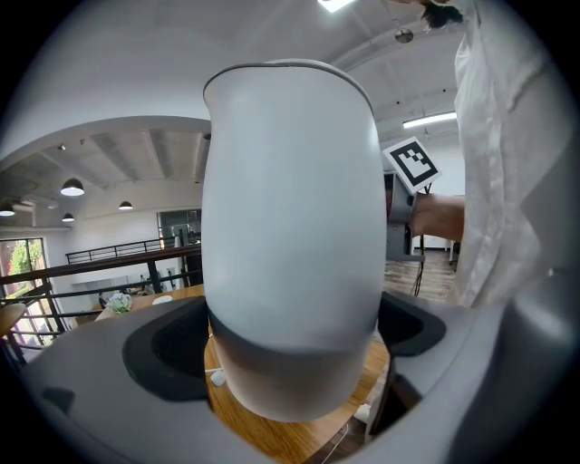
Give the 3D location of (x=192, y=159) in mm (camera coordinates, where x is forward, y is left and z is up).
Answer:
(3649, 3303, 2364)

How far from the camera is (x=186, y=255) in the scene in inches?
37.53

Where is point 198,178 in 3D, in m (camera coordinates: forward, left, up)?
(4.593, 3.723, 2.100)

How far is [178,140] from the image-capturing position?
2.61 metres

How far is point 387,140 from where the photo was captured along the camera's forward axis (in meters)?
2.95

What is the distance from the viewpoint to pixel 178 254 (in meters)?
0.91

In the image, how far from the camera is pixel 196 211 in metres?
5.27

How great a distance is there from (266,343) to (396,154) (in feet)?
0.73

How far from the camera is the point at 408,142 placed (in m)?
0.13

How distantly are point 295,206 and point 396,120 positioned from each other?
13.590ft

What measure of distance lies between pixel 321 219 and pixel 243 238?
0.03 m

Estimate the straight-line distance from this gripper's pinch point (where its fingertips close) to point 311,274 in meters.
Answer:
0.07

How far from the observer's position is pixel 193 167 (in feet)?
13.31

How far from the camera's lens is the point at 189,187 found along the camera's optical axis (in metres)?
4.75

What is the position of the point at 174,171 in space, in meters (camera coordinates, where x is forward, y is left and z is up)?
(3.989, 4.451, 2.249)

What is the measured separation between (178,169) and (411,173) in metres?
6.23

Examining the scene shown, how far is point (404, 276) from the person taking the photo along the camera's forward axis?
198.0cm

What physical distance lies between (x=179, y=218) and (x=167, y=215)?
55.9 centimetres

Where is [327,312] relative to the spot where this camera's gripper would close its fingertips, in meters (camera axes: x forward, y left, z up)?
(-0.060, -0.006, 0.020)

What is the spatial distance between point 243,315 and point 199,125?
166.2 centimetres
